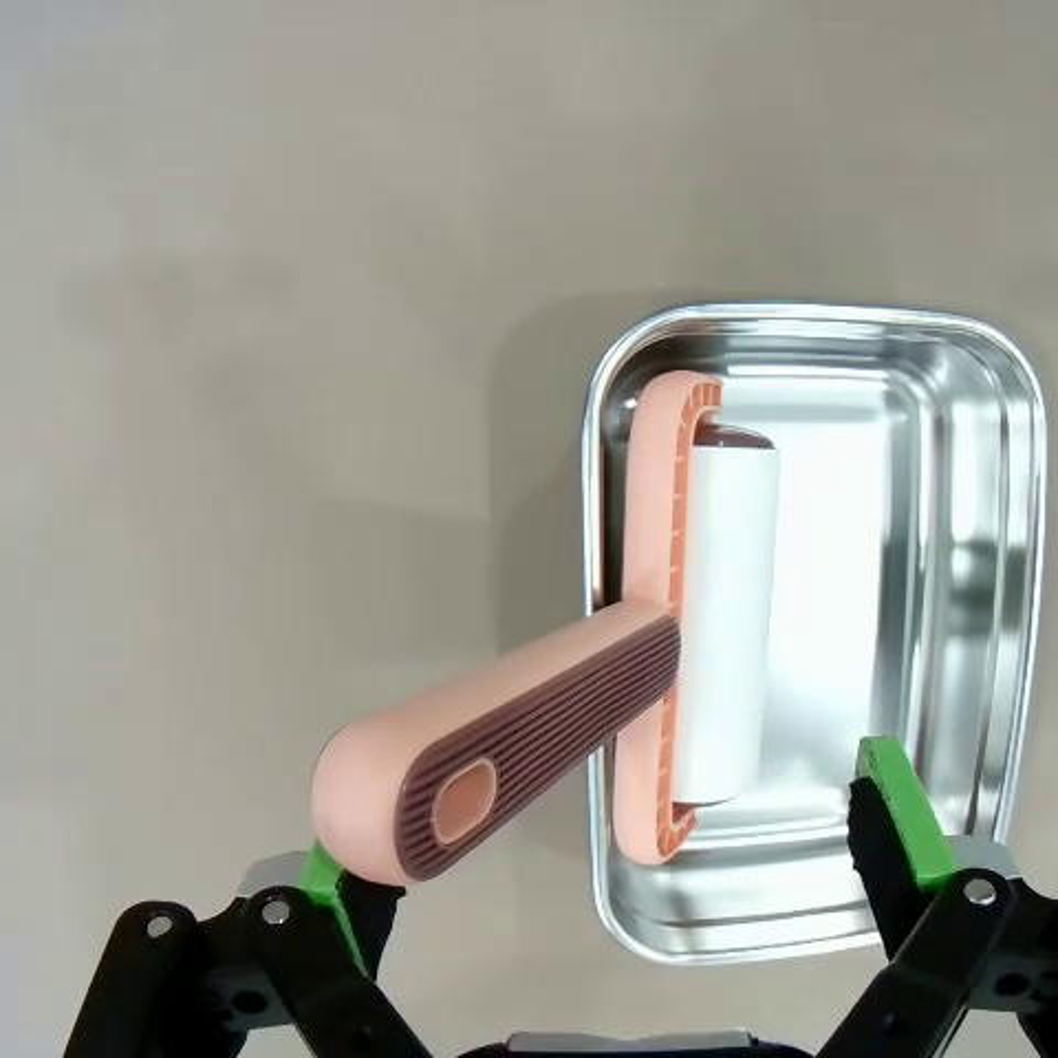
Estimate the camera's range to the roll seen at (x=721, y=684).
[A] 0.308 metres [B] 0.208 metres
B
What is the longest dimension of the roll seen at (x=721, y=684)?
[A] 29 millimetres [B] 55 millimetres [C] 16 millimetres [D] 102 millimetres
D
